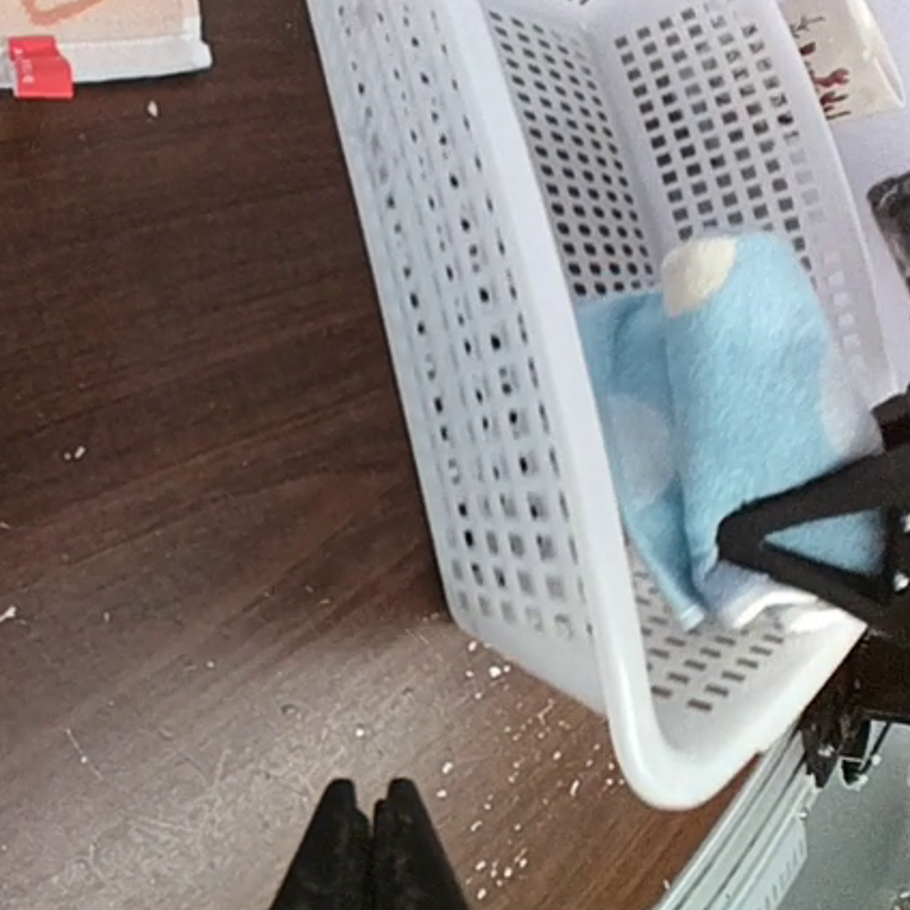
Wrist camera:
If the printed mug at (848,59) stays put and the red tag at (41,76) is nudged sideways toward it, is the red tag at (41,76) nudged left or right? right
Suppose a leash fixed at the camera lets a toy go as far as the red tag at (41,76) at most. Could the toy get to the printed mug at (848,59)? no
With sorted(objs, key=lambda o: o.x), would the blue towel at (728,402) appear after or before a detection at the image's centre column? after
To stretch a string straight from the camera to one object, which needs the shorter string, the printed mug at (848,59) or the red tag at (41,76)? the red tag
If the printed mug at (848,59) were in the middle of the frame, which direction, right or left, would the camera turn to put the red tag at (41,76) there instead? left
